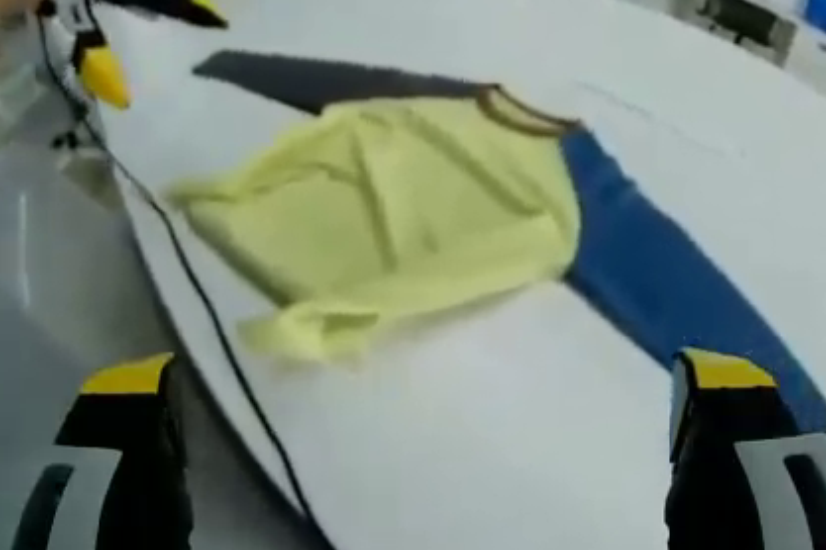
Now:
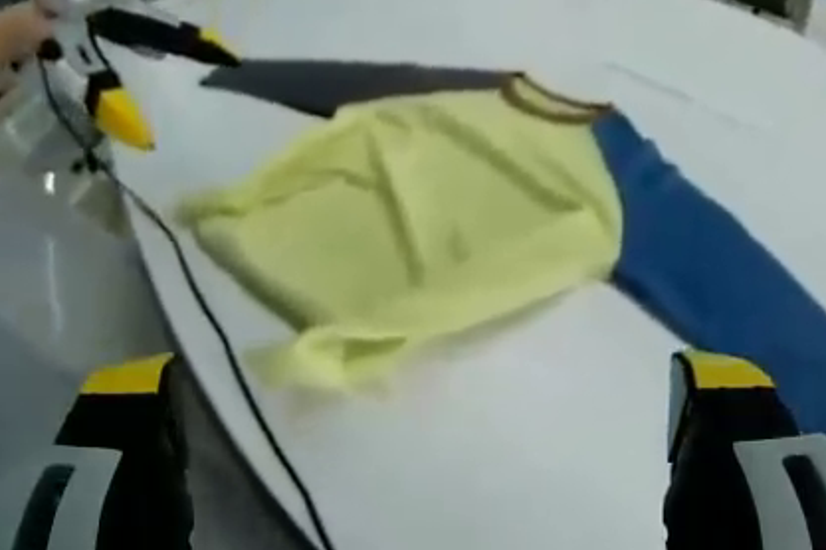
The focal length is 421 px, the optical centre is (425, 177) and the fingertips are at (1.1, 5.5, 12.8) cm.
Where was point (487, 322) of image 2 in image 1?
[452, 308]
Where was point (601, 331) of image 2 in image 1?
[554, 326]
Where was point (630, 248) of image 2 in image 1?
[585, 252]
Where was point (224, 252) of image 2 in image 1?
[214, 233]
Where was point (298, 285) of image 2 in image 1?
[282, 267]
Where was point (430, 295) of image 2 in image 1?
[403, 279]
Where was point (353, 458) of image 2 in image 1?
[328, 422]
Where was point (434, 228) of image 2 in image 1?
[409, 224]
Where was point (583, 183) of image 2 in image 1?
[547, 191]
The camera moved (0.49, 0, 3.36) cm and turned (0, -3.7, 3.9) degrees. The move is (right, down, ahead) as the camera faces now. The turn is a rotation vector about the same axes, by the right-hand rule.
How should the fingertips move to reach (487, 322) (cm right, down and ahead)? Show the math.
Match in image 1: (452, 308)
Lens distortion: too large to triangulate
Depth by eye ≈ 25.7 cm
Right of the camera ≈ 4.0 cm
Down from the camera ≈ 9.3 cm
Offset = (right, down, depth) - fingertips = (4.0, 9.3, 25.7) - (1.1, 5.5, 12.8) = (2.9, 3.8, 12.9) cm
Between the fingers? no
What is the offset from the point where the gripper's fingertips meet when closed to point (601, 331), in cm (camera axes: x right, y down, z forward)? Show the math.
Match in image 1: (554, 326)
Lens distortion: too large to triangulate
Depth by eye ≈ 24.2 cm
Right of the camera ≈ 11.3 cm
Down from the camera ≈ 10.0 cm
Offset = (right, down, depth) - fingertips = (11.3, 10.0, 24.2) - (1.1, 5.5, 12.8) = (10.2, 4.5, 11.4) cm
Between the fingers? no
